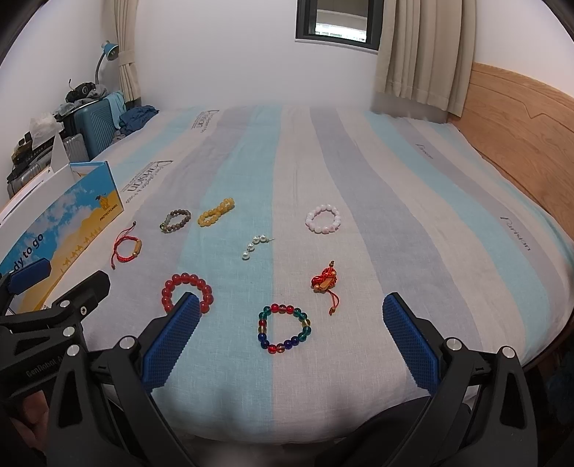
What's the depth of the striped bed seen at <361, 184> in this frame? A rough figure will do. Don't use digits.
=> five hundred twenty-nine millimetres
depth from camera for the spot at pixel <336, 362>
A rough figure will do. Don't use digits.
=> two hundred eighteen millimetres
Which one is more in the foreground, the spot at pixel <459, 151> or the spot at pixel <265, 356>?
=> the spot at pixel <265, 356>
Estimate how far the striped bed seen at <361, 184> lies from the spot at pixel <272, 174> in the physical scene. A rough figure will do. Don't use digits.
=> two hundred twenty-four millimetres
Estimate depth: the spot at pixel <392, 128>. A rough figure will do. Don't use digits.
=> nine hundred eighty-four millimetres
Report the depth value at the spot at pixel <334, 204>. A rough figure will do. Don't use digits.
=> four hundred fifty-one millimetres
Which sits closer to the camera, the spot at pixel <272, 174> or the spot at pixel <192, 395>, in this frame?
=> the spot at pixel <192, 395>
How far off is the spot at pixel <336, 362> from the spot at pixel <192, 395>? A rough figure will do. Don't use digits.
=> one hundred sixty-two millimetres
